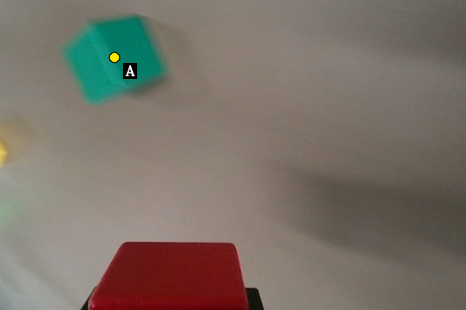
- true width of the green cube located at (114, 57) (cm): 6.7
